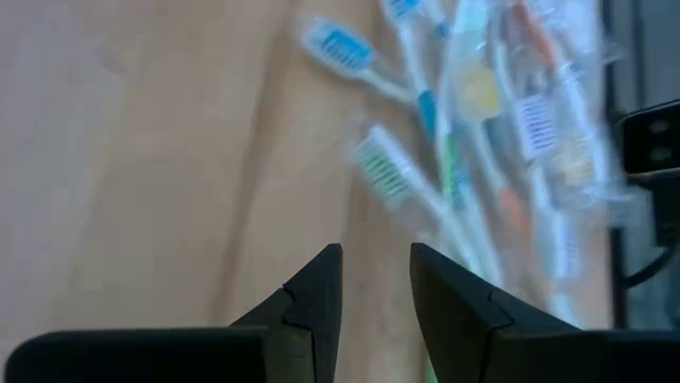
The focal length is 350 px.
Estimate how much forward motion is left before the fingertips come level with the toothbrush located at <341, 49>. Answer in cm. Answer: 7 cm
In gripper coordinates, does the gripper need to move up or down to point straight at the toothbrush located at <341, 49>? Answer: up
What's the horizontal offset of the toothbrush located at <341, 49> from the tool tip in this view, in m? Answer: left by 0.01 m
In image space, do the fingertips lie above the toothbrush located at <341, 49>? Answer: no
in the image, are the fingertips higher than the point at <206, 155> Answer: no
